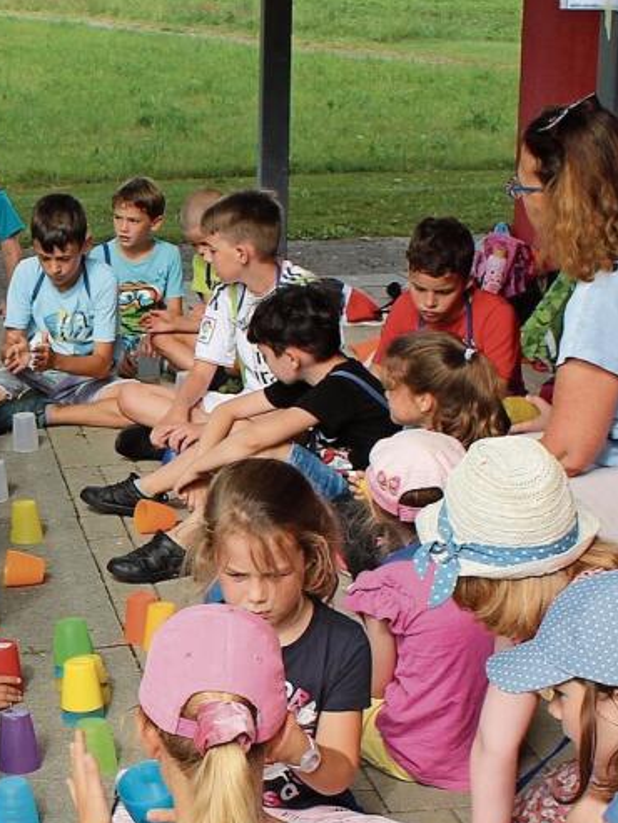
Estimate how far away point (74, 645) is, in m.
5.562
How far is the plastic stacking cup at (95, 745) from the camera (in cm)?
486.3
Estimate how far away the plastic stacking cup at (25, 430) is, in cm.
792.2
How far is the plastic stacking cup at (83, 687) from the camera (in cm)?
519.9
